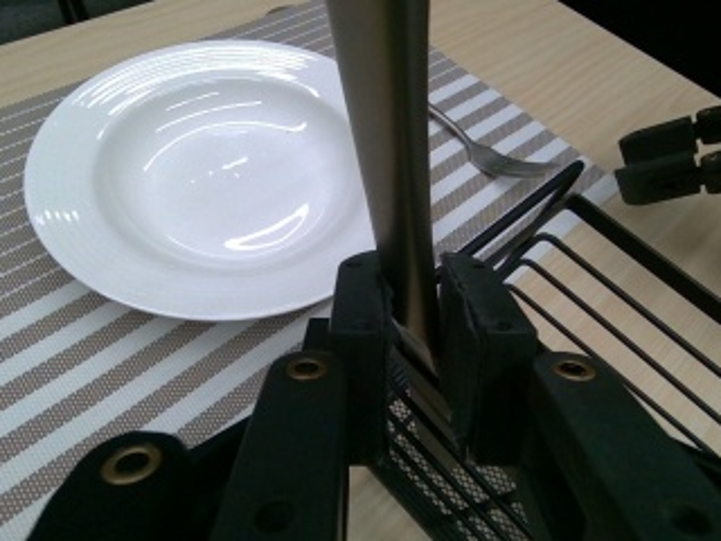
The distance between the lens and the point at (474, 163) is 338 millimeters.
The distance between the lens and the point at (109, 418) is 224 millimeters.
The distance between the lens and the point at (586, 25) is 463 millimeters.
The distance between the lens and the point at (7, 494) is 204 millimeters.
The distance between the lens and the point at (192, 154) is 305 millimeters.
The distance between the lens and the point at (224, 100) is 321 millimeters.
